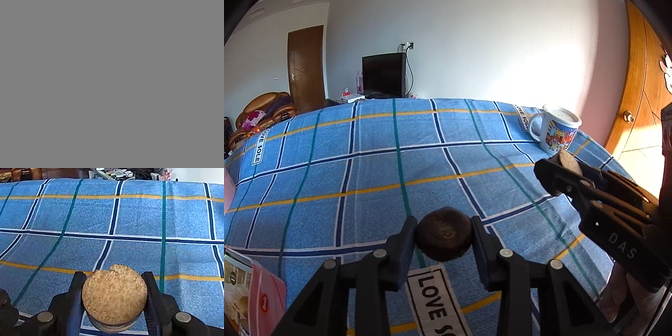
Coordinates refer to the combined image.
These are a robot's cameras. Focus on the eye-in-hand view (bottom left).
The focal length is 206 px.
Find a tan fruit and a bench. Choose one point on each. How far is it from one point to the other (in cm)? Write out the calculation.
Tan fruit: pixel (113, 297), depth ≈ 9.5 cm
Bench: pixel (176, 222), depth ≈ 30.9 cm
Difference in the image plane ≈ 10.7 cm
Depth difference = 30.9 - 9.5 = 21.4 cm
Distance = √(difference in the image plane² + depth difference²) = √(10.7² + 21.4²) = 23.9 cm
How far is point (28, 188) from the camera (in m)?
0.397
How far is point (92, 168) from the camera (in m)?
2.252
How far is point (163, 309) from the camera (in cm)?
8.3
